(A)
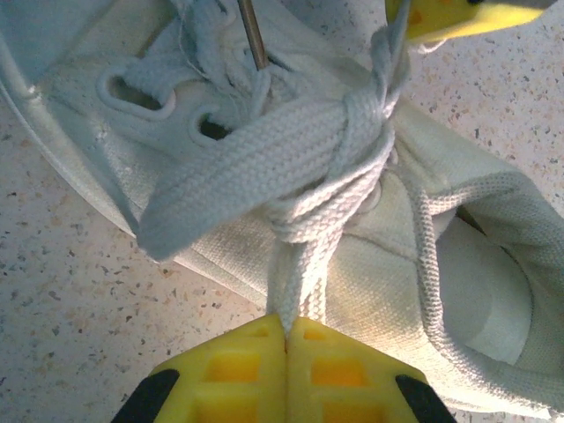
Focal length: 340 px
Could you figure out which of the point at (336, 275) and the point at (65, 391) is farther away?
point at (65, 391)

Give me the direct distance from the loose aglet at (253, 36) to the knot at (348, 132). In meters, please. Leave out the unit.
0.037

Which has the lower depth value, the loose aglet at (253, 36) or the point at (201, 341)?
loose aglet at (253, 36)

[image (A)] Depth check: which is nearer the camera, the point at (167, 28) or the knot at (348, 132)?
knot at (348, 132)

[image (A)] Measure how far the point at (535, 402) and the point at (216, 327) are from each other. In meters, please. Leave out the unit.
0.109

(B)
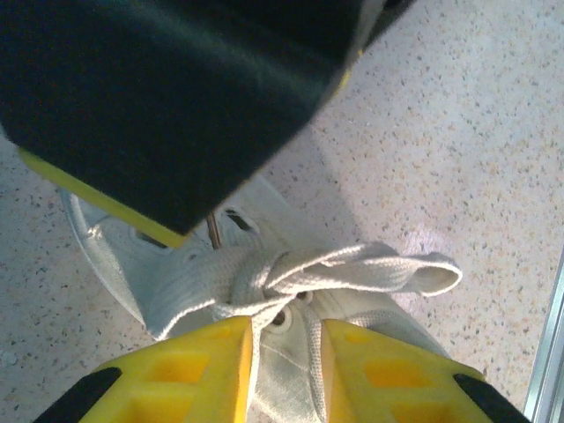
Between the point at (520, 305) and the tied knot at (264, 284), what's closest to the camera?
tied knot at (264, 284)

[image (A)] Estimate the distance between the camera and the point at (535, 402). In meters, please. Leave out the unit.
0.087

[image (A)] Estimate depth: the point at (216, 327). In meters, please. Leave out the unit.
0.145

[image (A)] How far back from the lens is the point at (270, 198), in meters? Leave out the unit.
0.074

